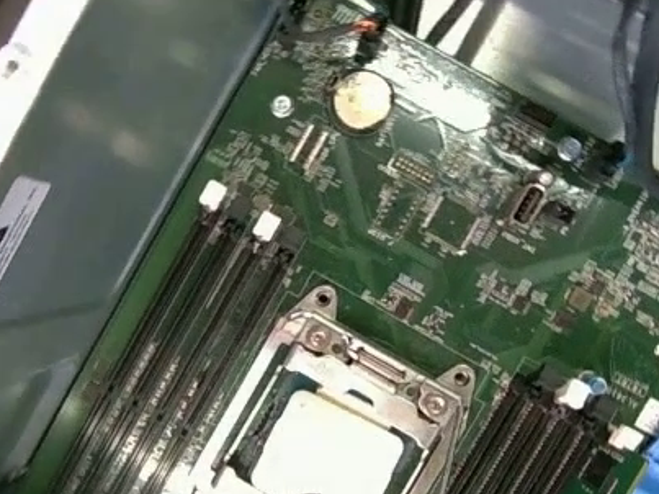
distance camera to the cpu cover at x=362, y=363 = 225 mm
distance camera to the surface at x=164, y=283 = 224 mm
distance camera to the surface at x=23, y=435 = 211 mm
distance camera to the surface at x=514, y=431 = 231 mm
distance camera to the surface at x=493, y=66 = 251 mm
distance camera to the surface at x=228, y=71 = 215 mm
